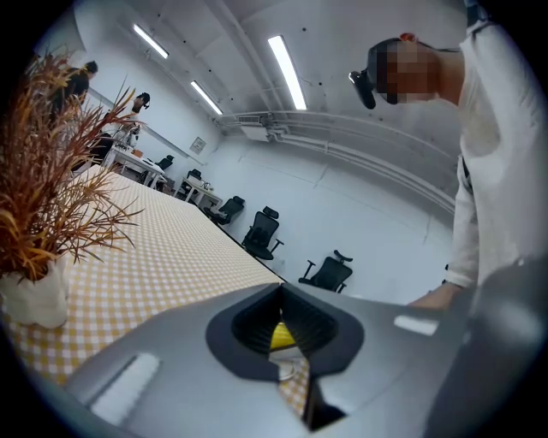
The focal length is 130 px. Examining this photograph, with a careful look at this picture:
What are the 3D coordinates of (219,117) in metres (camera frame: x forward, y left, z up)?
(3.711, 2.038, 3.582)

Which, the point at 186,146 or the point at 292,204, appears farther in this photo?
the point at 186,146

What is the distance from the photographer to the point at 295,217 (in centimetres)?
261.6

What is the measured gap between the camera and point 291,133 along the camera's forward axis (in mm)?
2917

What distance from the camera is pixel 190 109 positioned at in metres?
3.040

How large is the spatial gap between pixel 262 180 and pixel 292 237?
1666 mm

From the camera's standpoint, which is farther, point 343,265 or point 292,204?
point 292,204

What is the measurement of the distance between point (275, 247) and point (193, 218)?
5.556ft

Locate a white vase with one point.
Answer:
(33, 294)

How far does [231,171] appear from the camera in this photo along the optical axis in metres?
3.767

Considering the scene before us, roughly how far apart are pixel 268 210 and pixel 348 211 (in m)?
1.547

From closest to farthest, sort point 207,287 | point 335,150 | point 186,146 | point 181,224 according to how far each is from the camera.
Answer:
point 207,287 → point 181,224 → point 335,150 → point 186,146

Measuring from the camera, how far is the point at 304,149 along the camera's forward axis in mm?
3028

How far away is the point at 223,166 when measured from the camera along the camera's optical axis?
4.001 meters

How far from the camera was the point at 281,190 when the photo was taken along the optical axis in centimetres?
292.4

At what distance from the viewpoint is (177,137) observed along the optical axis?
325.4 centimetres

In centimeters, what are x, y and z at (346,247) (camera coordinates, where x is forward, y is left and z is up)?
(211.6, -125.0, -54.5)

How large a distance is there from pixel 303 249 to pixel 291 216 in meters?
0.707
